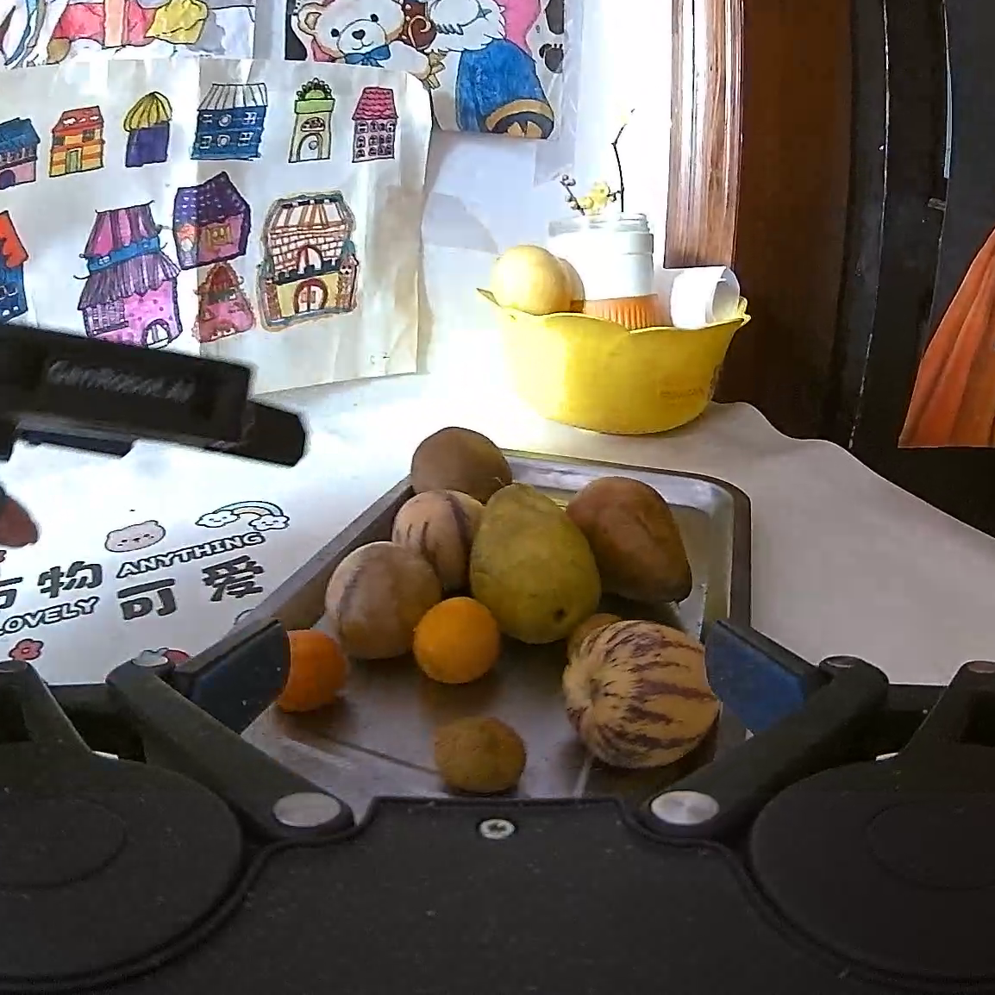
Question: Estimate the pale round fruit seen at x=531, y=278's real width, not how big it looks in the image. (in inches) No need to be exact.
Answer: 2 in

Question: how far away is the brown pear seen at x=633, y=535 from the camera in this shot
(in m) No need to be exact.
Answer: 0.27 m

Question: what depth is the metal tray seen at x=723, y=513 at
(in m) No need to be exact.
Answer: 0.35 m

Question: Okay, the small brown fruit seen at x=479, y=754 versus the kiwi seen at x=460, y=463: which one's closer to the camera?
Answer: the small brown fruit

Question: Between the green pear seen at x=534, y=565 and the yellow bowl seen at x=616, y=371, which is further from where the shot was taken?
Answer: the yellow bowl

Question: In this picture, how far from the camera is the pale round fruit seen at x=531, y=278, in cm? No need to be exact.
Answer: 43 cm

